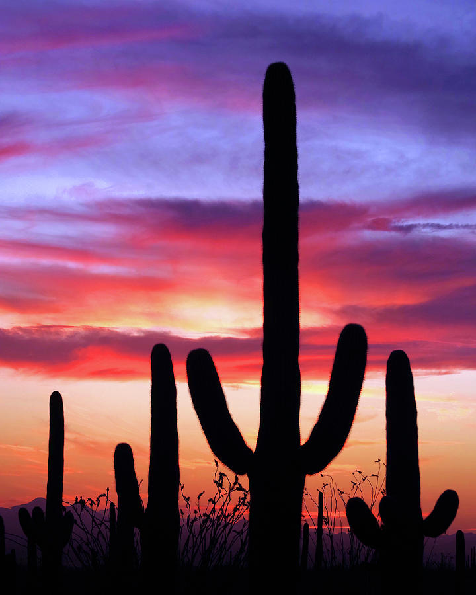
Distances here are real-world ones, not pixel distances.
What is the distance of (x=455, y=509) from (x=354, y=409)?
2.06 m

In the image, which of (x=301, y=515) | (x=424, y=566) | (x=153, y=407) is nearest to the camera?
(x=301, y=515)

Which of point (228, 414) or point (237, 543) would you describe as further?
point (237, 543)

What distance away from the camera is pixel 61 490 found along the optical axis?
13.1m

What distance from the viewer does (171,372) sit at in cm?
845

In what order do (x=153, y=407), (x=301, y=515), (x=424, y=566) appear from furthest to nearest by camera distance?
(x=424, y=566) → (x=153, y=407) → (x=301, y=515)

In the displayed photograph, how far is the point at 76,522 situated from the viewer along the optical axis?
9.34 metres

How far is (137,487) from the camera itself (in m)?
8.50

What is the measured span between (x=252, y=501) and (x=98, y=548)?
3.03 meters

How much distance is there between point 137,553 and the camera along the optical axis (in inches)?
346

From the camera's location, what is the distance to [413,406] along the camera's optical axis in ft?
28.9

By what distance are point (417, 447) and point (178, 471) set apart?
2.86m

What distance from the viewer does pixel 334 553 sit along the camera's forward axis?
10.6 m

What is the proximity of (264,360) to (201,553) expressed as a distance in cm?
282

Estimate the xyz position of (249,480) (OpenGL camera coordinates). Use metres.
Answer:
(0.12, -1.83, -7.21)

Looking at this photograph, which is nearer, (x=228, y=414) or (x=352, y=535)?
(x=228, y=414)

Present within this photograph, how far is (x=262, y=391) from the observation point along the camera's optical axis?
715cm

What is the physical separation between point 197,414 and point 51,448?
683 cm

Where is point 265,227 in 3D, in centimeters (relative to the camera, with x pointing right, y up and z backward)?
(28, 73, -746)

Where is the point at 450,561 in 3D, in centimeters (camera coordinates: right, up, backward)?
(587, -729, -2000)

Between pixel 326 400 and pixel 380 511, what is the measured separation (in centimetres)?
120

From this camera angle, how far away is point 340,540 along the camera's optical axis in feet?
34.9
